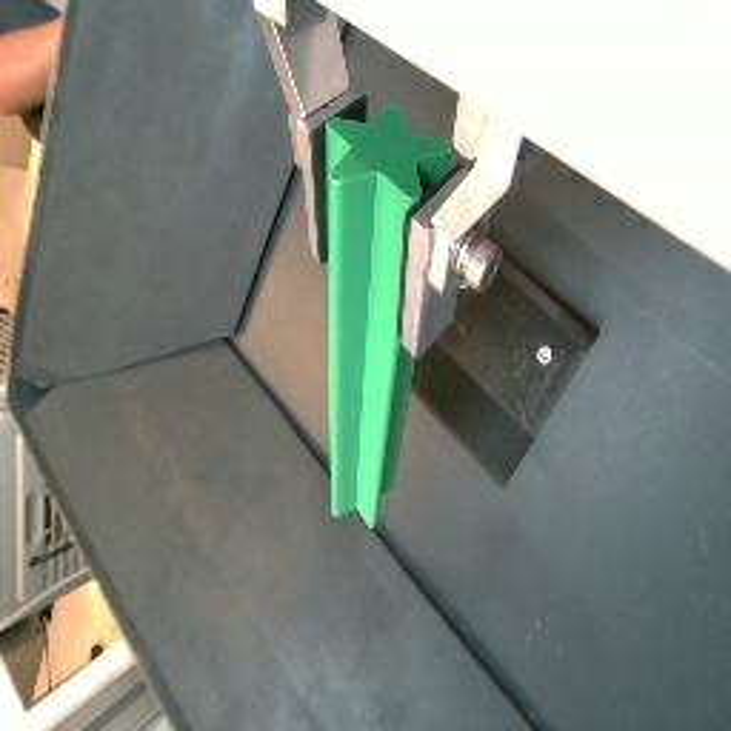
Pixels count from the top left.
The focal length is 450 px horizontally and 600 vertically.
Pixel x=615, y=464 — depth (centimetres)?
32.4 centimetres
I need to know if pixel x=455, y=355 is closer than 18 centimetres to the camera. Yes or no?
No
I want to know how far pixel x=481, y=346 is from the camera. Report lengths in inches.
14.1 inches
